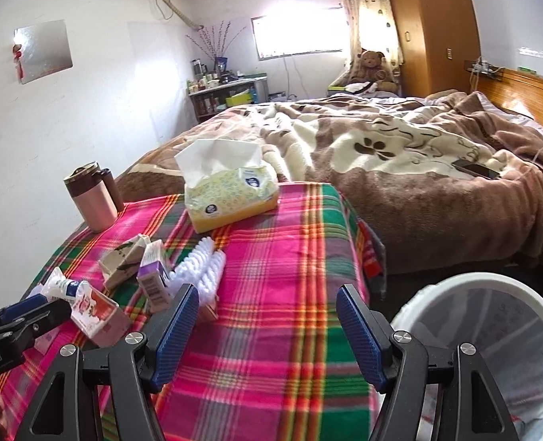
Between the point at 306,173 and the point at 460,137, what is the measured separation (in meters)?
0.57

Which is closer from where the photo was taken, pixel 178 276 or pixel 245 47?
pixel 178 276

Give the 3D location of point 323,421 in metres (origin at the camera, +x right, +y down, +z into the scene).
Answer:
(0.039, 0.143, 0.130)

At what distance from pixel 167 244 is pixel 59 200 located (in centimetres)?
118.4

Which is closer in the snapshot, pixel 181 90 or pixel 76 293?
pixel 76 293

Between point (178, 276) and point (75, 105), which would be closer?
point (178, 276)

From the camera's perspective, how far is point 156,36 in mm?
1549

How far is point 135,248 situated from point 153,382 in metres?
0.26

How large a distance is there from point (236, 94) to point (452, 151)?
2034 millimetres

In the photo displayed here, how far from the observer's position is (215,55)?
2.21m

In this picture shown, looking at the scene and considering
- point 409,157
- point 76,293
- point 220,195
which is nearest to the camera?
point 76,293

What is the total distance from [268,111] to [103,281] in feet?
4.04

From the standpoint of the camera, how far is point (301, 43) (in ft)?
6.77

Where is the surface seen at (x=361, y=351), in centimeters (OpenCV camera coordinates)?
(3.4, 4.9, 7.9)

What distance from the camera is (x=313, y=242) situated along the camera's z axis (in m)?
0.29

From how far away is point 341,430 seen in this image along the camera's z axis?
0.12 metres

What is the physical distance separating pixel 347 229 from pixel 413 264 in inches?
10.08

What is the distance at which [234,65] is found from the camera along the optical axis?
2290 mm

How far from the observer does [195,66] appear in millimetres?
2168

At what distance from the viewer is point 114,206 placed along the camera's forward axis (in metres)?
0.45

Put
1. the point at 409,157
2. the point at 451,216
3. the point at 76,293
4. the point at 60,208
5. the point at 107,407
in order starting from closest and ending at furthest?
the point at 107,407 → the point at 76,293 → the point at 451,216 → the point at 409,157 → the point at 60,208

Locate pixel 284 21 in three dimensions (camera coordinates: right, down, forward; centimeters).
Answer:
(14.8, -206.5, 193.4)

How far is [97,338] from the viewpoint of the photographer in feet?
0.59
